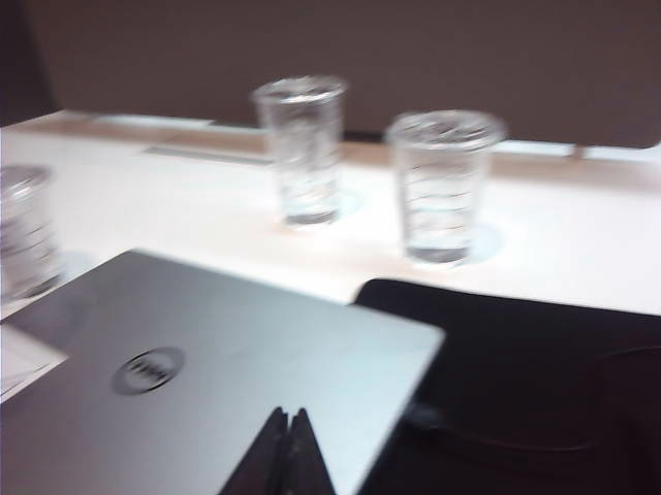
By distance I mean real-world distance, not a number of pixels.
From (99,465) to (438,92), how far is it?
2.053 ft

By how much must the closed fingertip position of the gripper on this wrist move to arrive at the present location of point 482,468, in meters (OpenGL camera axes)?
(0.087, -0.081, -0.155)

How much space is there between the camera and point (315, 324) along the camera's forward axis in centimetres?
33.9

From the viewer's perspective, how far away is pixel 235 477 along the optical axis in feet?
0.26

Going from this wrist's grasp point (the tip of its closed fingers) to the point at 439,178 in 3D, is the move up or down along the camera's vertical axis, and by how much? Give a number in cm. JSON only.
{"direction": "up", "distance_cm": 9.3}

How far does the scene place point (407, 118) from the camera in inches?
16.43

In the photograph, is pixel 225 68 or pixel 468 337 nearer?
pixel 468 337

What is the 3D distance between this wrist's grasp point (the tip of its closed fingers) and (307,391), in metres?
0.20

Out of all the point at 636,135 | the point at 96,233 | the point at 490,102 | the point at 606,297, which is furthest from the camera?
the point at 490,102

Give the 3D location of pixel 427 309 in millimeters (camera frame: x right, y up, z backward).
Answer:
(72, -51, -372)

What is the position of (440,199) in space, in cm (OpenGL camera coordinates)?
(8.8, 3.9, -39.8)

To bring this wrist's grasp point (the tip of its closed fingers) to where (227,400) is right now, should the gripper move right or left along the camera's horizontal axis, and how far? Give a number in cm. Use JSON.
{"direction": "left", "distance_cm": 5.6}

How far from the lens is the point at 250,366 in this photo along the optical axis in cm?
30.7

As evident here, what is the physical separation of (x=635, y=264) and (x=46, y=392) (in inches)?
18.55

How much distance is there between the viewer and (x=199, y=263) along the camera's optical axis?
18.63 inches

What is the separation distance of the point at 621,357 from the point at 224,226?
0.41 metres

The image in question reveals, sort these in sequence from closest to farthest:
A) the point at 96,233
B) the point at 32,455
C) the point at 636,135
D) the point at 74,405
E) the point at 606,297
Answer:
1. the point at 32,455
2. the point at 74,405
3. the point at 606,297
4. the point at 96,233
5. the point at 636,135

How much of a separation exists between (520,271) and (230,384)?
27.0 centimetres

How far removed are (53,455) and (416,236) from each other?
0.31m

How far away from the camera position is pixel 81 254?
509 millimetres

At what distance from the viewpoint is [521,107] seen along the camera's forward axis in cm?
65.1

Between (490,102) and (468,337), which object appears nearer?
(468,337)

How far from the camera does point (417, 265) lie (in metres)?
0.44

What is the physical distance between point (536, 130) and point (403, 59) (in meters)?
0.22

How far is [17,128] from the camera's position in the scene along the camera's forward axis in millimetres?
1074

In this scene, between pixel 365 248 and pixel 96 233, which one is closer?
pixel 365 248

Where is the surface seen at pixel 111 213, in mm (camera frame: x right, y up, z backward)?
(-286, 41, -599)
